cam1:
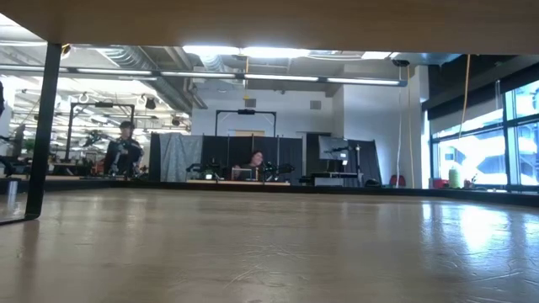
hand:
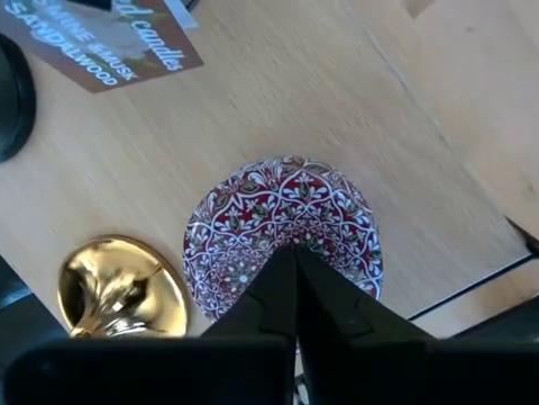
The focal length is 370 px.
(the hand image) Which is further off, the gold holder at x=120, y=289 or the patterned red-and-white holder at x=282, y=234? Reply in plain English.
In terms of distance to the camera, between the gold holder at x=120, y=289 and the patterned red-and-white holder at x=282, y=234 the larger belongs to the gold holder.
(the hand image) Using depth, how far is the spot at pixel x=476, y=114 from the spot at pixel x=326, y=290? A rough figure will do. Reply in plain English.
The distance separating the spot at pixel x=476, y=114 and the spot at pixel x=326, y=290 is roughly 23 cm.
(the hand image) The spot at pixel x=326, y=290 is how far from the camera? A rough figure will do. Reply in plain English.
Judging by eye, the spot at pixel x=326, y=290 is 8 cm from the camera.
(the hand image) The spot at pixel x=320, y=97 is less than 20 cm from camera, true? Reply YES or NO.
YES
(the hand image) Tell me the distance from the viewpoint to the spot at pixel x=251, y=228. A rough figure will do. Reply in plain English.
The range from the camera to the spot at pixel x=251, y=228 is 10 cm.
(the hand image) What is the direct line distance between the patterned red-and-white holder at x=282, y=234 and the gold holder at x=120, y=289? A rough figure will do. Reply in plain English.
The Euclidean distance from the patterned red-and-white holder at x=282, y=234 to the gold holder at x=120, y=289 measures 9 cm.
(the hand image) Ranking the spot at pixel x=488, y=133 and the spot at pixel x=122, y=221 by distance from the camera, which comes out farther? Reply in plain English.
Between the spot at pixel x=488, y=133 and the spot at pixel x=122, y=221, the one lying at greater depth is the spot at pixel x=488, y=133.
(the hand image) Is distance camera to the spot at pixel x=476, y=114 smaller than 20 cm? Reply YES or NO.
NO
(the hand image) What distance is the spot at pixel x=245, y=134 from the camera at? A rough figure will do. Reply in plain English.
The picture puts the spot at pixel x=245, y=134 at a depth of 13 cm.
